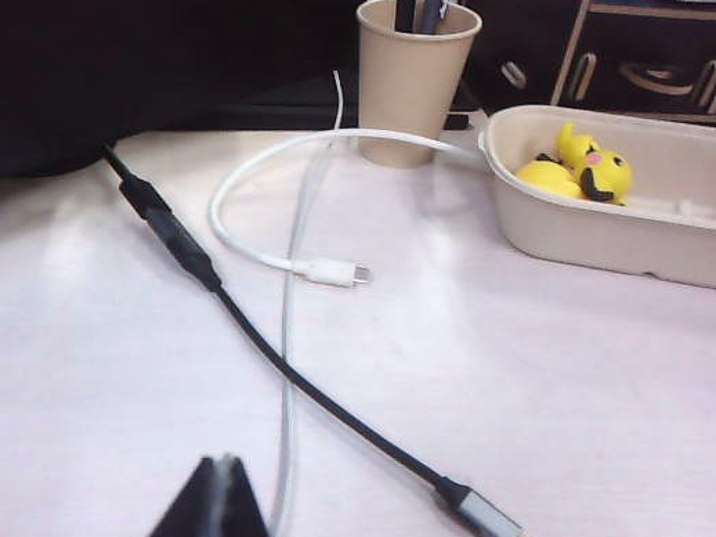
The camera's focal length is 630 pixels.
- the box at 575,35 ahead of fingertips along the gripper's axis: 30.2 cm
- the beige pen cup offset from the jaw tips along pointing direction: 30.2 cm
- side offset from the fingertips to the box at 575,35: right by 17.1 cm
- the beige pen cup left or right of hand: right
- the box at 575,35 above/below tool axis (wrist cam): up by 0.1 cm
